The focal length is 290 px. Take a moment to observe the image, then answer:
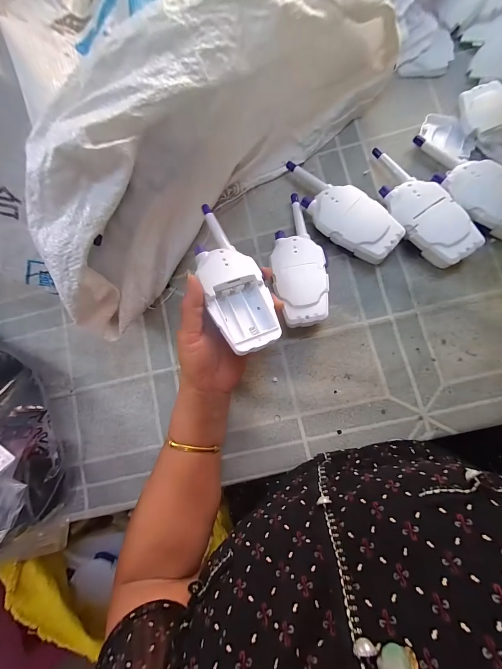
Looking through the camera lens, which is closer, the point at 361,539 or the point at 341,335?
the point at 361,539

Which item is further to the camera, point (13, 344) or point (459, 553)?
point (13, 344)

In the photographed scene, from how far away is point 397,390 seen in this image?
0.330 metres

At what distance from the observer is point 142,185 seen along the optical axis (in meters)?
0.384

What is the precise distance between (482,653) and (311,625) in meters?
0.081

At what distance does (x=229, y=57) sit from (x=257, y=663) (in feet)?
1.344

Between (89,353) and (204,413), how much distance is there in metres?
0.191

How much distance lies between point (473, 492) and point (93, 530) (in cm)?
57.3

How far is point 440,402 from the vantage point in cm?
32.2

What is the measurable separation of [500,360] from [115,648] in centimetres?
44.9

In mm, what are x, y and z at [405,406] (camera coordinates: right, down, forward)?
(175, 82, 325)

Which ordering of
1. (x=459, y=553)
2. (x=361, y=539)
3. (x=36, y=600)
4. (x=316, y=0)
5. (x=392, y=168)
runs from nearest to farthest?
(x=459, y=553), (x=361, y=539), (x=316, y=0), (x=392, y=168), (x=36, y=600)

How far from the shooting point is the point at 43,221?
21.5 cm

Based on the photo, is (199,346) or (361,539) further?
(199,346)

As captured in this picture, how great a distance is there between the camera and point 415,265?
345 mm

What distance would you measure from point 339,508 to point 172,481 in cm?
16.6

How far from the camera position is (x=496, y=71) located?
343mm

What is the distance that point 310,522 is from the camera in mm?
221

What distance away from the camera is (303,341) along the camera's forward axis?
1.141 ft

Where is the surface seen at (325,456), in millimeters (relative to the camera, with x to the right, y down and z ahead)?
(80, 132, 309)

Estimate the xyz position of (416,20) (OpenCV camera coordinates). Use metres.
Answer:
(0.203, -0.387, 0.353)

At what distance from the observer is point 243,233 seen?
1.235 feet

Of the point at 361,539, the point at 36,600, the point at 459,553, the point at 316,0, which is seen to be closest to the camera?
the point at 459,553
